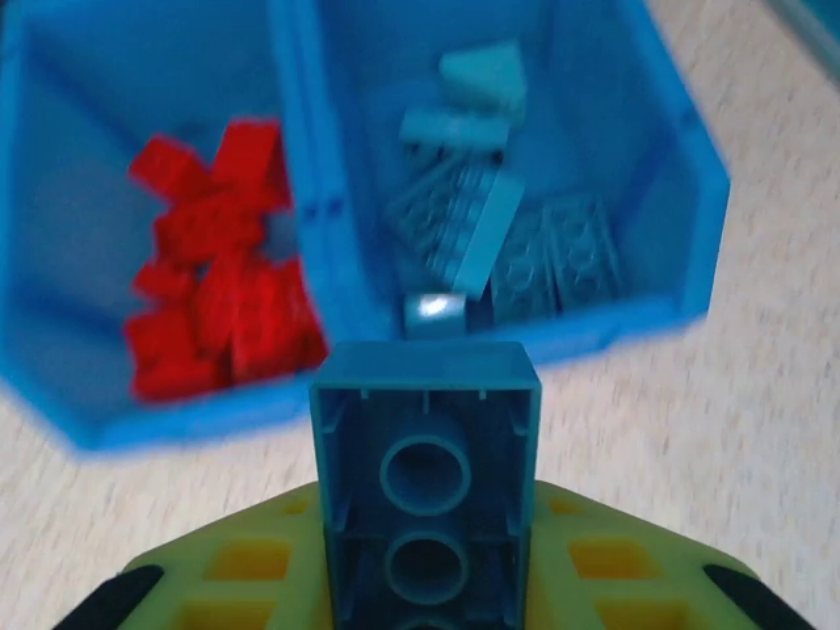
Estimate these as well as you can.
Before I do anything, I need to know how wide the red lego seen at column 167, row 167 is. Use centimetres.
4.4 cm.
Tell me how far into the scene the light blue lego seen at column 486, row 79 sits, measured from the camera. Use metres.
0.309 m.
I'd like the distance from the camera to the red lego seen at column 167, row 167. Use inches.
12.2 in.
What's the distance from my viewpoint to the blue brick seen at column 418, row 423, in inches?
2.9 in.
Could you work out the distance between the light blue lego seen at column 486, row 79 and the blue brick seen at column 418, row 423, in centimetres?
28.7 cm.
